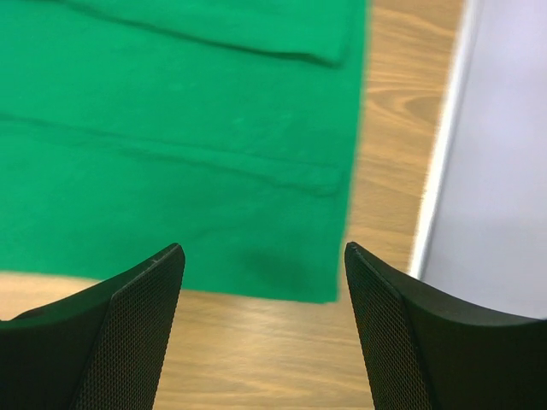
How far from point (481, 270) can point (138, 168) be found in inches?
8.97

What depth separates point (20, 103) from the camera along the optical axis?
0.654 feet

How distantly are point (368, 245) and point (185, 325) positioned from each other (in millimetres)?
135

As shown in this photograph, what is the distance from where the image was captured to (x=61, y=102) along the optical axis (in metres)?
0.202

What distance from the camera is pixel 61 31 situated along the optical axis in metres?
0.201

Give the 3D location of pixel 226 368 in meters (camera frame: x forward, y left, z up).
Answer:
(0.226, 0.033, -0.110)

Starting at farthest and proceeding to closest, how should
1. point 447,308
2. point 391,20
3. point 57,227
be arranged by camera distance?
1. point 391,20
2. point 57,227
3. point 447,308

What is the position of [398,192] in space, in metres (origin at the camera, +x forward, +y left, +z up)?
(0.235, -0.086, 0.010)

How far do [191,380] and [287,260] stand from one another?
10.3 centimetres

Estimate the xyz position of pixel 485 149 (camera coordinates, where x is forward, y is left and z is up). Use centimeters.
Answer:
(22.7, -14.4, 4.0)

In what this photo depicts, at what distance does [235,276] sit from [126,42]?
0.163 meters

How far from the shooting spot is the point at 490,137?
0.743 ft

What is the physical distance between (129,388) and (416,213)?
0.206m

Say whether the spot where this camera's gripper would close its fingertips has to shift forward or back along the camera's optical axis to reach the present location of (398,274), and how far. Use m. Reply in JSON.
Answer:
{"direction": "back", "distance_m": 0.045}

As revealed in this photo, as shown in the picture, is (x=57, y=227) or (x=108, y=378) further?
(x=57, y=227)

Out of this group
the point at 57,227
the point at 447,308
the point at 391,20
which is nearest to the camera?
the point at 447,308

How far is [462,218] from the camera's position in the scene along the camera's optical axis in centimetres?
23.3

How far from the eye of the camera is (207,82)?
21.4 cm

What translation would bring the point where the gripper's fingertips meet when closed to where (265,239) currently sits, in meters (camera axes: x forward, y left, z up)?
(0.075, 0.001, -0.002)

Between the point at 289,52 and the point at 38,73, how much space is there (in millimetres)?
155

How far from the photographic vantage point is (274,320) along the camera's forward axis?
0.750 ft

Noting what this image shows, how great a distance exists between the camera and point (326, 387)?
236mm

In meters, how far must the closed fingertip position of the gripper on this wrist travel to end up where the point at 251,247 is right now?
0.076

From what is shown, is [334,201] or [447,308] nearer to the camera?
[447,308]

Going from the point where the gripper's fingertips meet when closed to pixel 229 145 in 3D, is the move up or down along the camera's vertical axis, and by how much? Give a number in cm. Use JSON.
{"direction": "up", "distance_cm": 5.9}

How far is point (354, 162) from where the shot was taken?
0.754ft

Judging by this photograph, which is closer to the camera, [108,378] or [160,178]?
[108,378]
